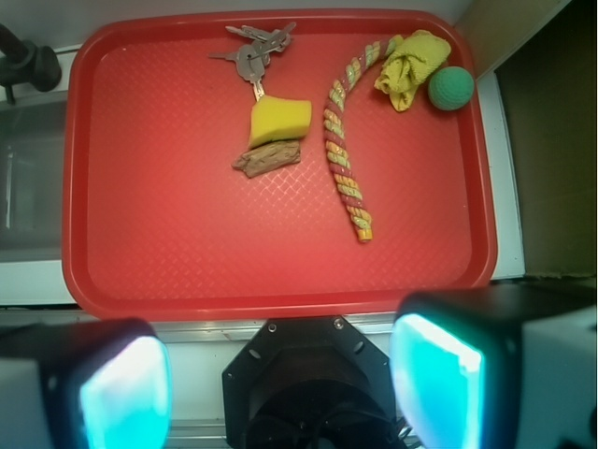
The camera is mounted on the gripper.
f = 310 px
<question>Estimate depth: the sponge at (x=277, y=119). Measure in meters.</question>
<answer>0.282 meters.</answer>
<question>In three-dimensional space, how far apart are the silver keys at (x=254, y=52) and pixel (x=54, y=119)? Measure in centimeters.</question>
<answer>22.6 centimeters.</answer>
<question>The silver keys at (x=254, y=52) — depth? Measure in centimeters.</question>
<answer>31.0 centimeters.</answer>
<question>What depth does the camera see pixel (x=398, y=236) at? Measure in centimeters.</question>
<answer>30.5 centimeters.</answer>
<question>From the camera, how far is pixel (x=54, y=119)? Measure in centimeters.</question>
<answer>31.3 centimeters.</answer>
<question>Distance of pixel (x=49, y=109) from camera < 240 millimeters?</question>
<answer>No.</answer>
